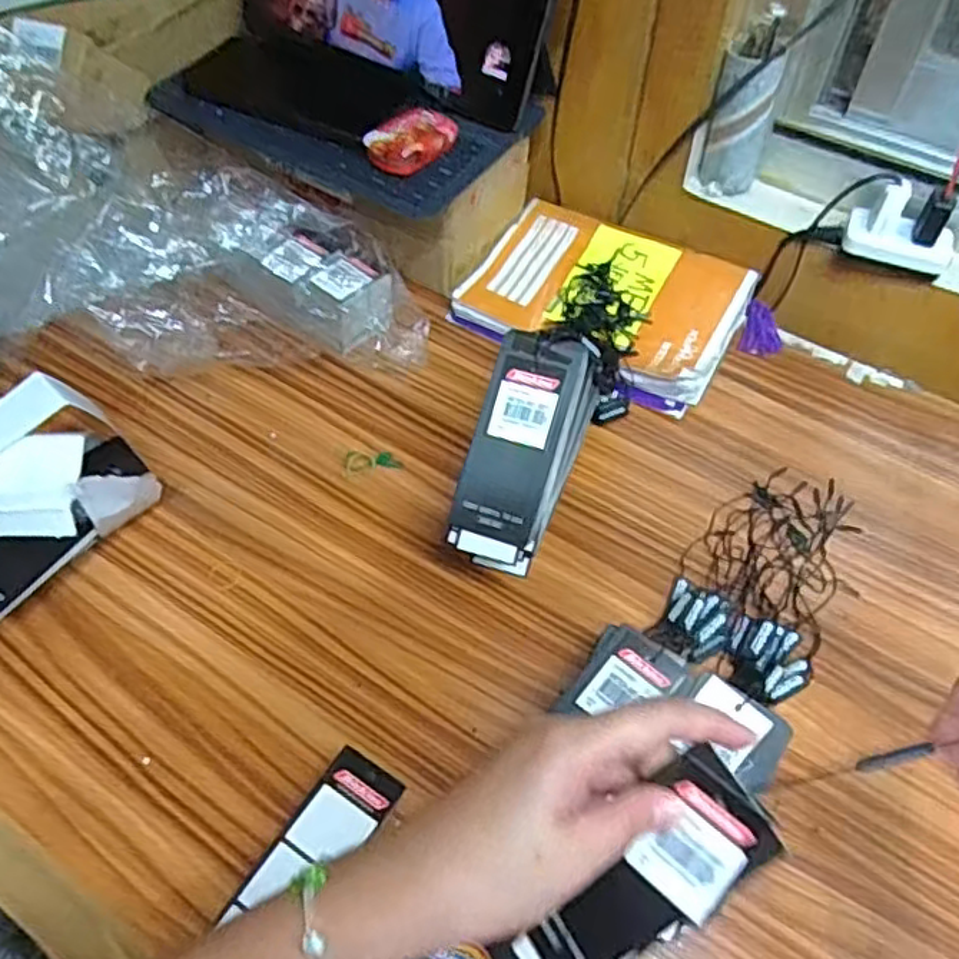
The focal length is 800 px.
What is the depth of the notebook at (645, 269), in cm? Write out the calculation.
Edge pixels: (486, 255), (729, 344)
Real size ≈ 20.8 cm
Apparent size = sqrt((729 - 486)^2 + (344 - 255)^2) = 259 px
Distance from the camera = focal length * real size / apparent size = 800 * 20.8 / 259 = 64.2 cm
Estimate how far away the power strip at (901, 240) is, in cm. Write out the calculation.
Edge pixels: (844, 230), (952, 256)
Real size ≈ 7.9 cm
Apparent size = sqrt((952 - 844)^2 + (256 - 230)^2) = 111 px
Distance from the camera = focal length * real size / apparent size = 800 * 7.9 / 111 = 56.9 cm
